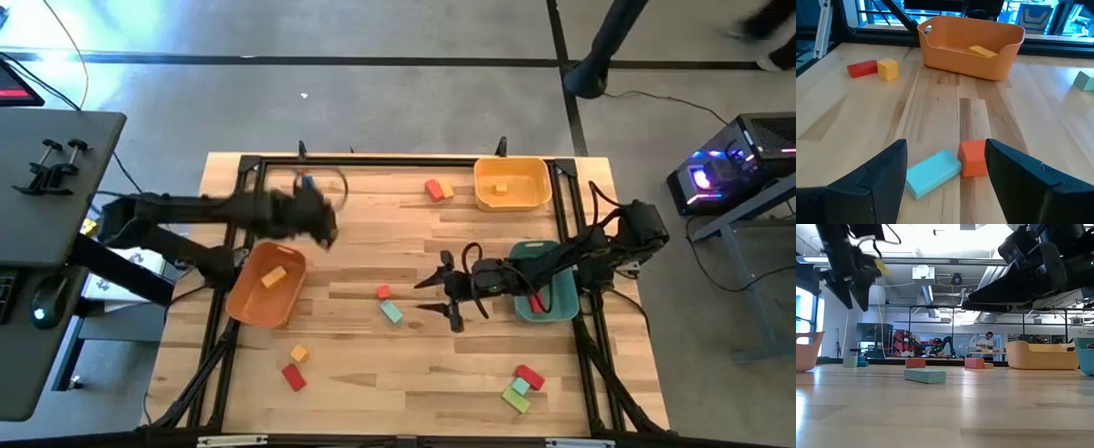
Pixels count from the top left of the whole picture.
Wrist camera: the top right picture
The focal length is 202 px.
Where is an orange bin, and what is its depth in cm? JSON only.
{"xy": [971, 38], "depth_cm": 48.7}
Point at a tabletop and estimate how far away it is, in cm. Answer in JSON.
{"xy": [932, 99], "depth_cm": 34.4}
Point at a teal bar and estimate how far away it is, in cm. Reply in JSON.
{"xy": [930, 173], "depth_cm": 21.2}
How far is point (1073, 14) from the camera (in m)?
2.913
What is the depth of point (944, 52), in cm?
39.0
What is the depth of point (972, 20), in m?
0.464
